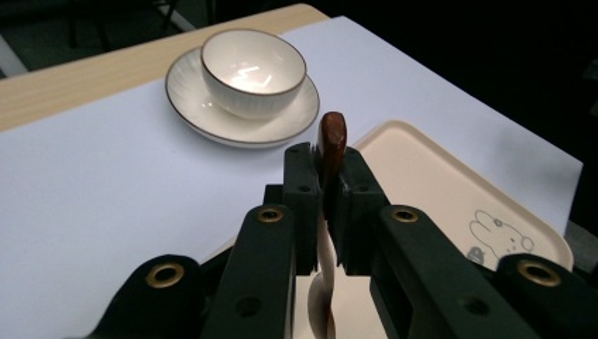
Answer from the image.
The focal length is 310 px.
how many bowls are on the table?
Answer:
Just one.
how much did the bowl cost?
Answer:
I can't tell the bowl's price from a photo.
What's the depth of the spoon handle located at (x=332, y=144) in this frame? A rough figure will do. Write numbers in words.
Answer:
nine centimetres
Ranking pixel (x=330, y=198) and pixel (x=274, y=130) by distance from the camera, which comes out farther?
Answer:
pixel (x=274, y=130)
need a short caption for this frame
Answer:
A black gripper holds a utensil over a beige tray, with a bowl and plate on the table nearby.
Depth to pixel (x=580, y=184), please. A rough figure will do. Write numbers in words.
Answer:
fifty-two centimetres
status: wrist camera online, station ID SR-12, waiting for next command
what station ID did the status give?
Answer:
The station ID is SR-12.
